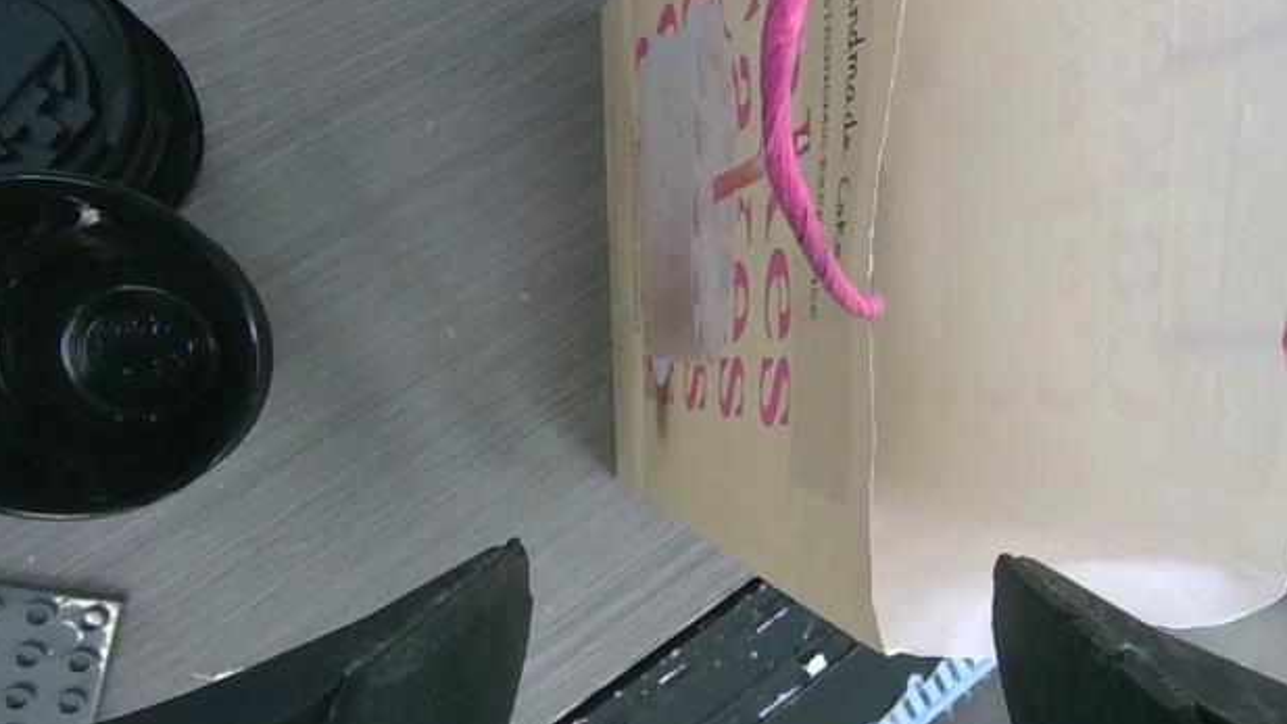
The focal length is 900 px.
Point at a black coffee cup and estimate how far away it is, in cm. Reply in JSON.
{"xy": [76, 314], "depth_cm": 30.0}
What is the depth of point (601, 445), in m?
0.417
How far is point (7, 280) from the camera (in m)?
0.263
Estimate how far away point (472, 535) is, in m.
0.398
